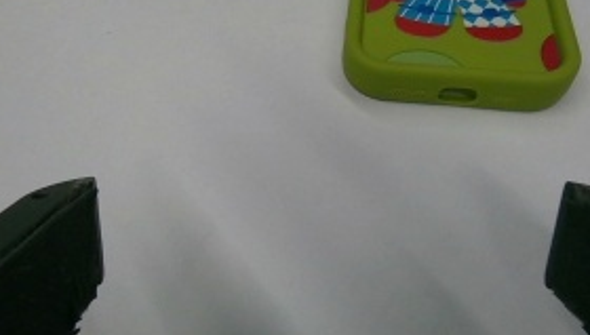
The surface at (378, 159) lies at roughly 14.5 centimetres from the camera.
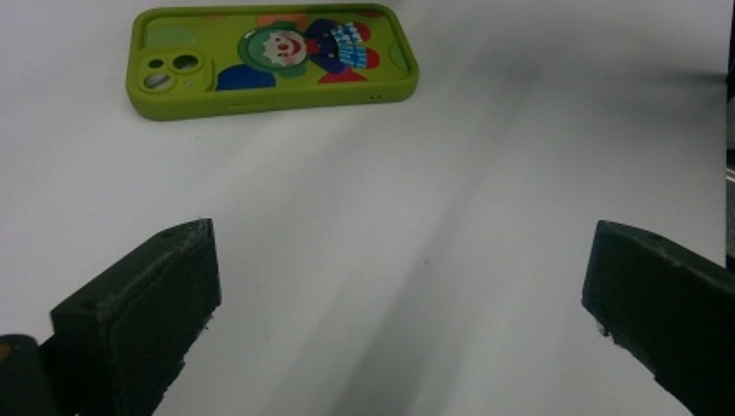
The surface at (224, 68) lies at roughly 19.6 centimetres from the camera.
